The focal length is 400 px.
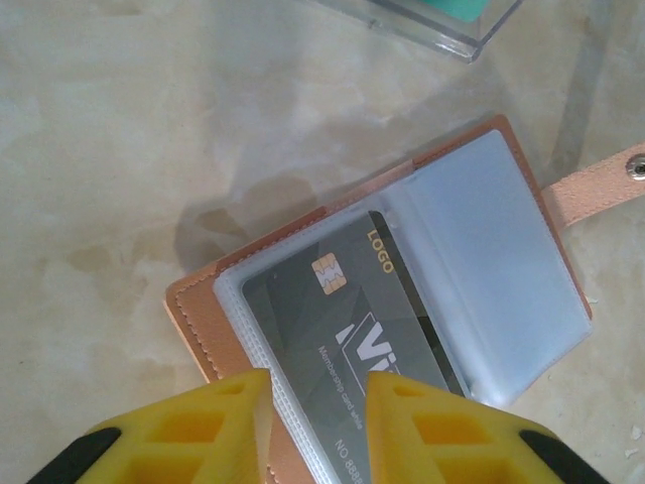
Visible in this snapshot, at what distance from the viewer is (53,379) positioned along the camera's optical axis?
101 mm

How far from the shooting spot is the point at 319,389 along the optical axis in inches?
4.67

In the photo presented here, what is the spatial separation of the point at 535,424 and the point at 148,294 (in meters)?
0.098

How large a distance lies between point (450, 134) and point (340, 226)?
75 millimetres

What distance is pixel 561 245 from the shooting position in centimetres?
18.2

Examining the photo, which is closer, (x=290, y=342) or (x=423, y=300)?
(x=290, y=342)

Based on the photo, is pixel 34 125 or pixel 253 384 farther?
pixel 34 125

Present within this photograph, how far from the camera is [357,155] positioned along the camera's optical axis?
0.147m

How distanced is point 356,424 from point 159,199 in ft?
0.298

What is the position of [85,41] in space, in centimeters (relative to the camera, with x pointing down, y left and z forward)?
(-5.9, 6.7, 11.3)

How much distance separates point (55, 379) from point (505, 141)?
18.3 cm

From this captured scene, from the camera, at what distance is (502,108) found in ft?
0.599

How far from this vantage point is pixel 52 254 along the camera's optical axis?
0.341 feet

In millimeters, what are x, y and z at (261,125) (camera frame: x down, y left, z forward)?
(-40, 18, 133)

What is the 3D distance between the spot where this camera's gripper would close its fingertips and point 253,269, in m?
0.039

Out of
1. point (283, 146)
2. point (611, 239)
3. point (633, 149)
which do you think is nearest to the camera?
point (283, 146)

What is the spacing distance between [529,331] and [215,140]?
5.50 inches

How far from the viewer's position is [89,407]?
10.3cm

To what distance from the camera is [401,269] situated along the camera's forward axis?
5.35 inches

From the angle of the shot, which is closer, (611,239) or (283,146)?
(283,146)

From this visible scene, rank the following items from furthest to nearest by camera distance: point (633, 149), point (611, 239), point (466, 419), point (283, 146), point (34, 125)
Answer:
point (611, 239)
point (633, 149)
point (283, 146)
point (34, 125)
point (466, 419)

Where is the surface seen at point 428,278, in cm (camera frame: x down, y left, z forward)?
(1.2, -4.0, 14.2)

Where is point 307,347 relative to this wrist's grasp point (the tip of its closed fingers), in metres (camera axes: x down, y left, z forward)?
(-0.004, 0.003, 0.025)

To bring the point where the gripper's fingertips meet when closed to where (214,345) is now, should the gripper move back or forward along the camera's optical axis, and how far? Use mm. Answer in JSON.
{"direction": "forward", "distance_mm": 18}

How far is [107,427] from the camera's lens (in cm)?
6.5

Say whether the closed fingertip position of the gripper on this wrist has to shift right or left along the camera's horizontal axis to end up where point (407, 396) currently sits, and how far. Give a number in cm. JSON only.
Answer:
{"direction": "right", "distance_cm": 1.7}

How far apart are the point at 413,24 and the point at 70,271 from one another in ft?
0.506
